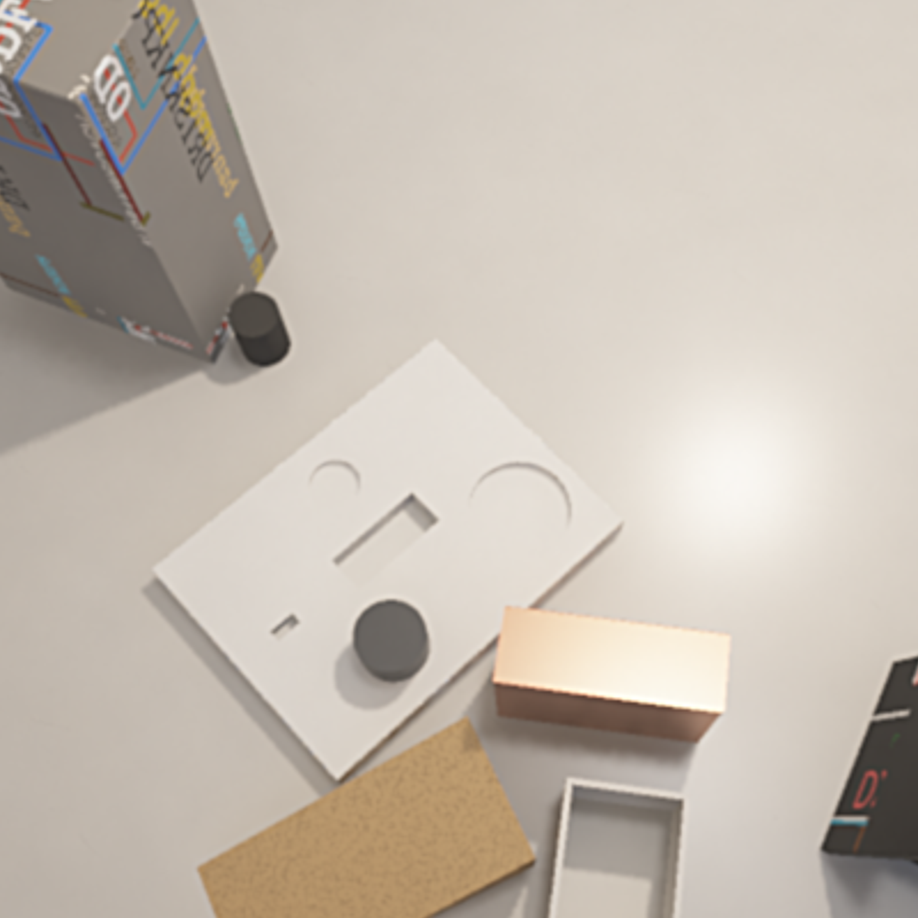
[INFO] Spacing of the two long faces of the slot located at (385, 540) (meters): 0.018
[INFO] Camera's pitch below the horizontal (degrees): 66
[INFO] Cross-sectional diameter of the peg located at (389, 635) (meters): 0.030
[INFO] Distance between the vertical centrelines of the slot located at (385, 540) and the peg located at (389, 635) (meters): 0.048
